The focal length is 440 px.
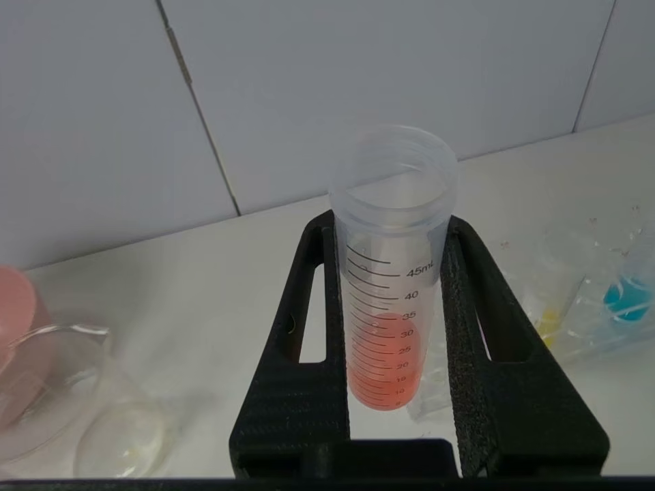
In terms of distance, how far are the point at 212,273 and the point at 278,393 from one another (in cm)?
37.4

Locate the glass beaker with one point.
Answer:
(33,393)

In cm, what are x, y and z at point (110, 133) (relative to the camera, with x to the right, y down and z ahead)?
(-18.7, -9.7, 39.0)

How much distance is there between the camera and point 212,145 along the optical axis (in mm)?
420

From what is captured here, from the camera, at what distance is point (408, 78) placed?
16.19 inches

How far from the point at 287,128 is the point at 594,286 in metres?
0.31

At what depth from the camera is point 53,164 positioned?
399 mm

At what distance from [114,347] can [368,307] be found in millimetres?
342

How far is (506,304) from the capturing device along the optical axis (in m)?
0.09

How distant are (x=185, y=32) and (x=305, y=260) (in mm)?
305

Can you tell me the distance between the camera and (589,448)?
62 mm

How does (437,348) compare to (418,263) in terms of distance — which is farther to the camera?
(437,348)

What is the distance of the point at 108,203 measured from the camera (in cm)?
44.2

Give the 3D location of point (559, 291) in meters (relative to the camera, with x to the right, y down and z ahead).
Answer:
(0.196, 0.039, 0.359)

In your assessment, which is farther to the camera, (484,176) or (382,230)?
(484,176)

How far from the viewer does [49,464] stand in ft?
1.10

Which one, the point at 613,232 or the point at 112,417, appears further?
the point at 613,232

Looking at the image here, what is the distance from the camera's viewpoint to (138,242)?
0.48 metres
